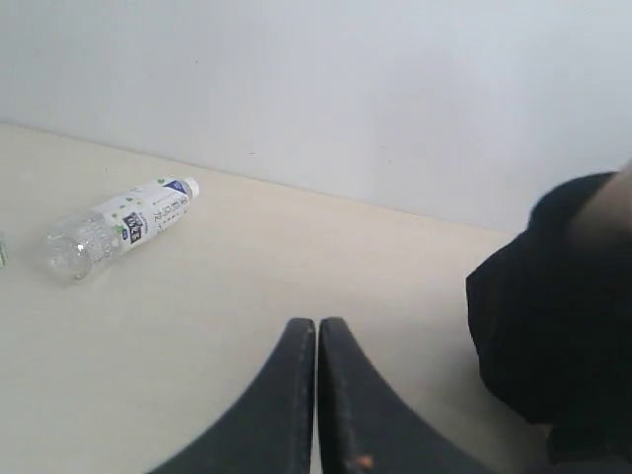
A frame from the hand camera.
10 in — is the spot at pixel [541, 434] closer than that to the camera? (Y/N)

N

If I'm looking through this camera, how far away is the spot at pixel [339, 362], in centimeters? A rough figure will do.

Roughly 9 cm

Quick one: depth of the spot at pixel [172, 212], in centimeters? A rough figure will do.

Roughly 60 cm

